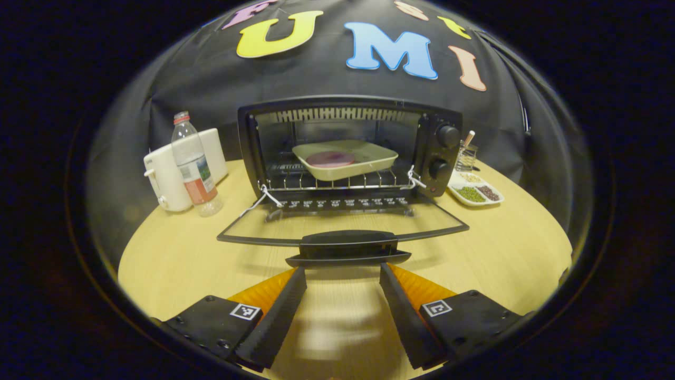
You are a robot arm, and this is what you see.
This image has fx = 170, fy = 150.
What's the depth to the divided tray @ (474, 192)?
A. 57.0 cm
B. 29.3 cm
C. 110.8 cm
B
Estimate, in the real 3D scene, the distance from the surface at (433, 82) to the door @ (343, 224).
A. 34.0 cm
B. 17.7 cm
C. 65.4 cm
C
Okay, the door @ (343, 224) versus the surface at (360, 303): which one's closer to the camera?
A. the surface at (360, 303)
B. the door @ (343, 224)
A
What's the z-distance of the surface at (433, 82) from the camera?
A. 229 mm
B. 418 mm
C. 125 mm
B
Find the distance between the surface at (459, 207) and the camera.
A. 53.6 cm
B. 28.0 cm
B
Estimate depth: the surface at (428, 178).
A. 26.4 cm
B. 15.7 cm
A
